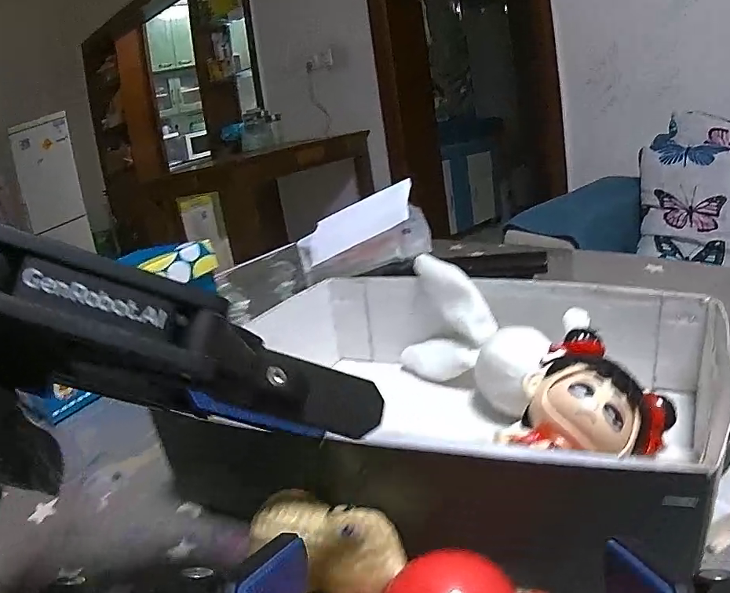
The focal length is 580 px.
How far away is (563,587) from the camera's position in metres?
0.205

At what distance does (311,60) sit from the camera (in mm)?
2812

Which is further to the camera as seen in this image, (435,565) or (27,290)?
(435,565)

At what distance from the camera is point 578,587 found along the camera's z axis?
0.660 feet

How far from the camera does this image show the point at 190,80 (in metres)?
4.363

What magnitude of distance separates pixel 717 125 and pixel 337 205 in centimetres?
189.3

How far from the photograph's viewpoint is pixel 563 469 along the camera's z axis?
0.614 feet

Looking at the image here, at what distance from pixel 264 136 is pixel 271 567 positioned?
2911 mm

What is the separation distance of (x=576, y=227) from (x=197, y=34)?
9.885 ft

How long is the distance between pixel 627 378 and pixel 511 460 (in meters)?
0.086

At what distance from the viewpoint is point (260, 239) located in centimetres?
319.4

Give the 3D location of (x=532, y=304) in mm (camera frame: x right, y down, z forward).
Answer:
(109, 4, 372)

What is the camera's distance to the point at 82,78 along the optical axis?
4.325m

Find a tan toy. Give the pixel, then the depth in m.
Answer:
[341, 542], 0.215 m

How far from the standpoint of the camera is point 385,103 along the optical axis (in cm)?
263.6

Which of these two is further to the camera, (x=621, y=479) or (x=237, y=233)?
(x=237, y=233)

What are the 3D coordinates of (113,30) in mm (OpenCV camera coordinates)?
(-2063, -2194, 4049)

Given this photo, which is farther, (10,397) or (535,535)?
(535,535)
